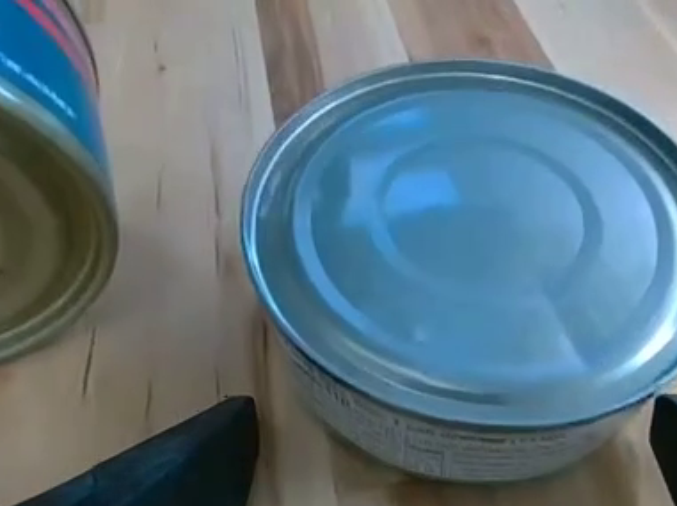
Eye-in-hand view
### Please find the distance between the silver-topped tin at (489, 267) and the gripper's fingertips.
The distance separating the silver-topped tin from the fingertips is 1.2 in.

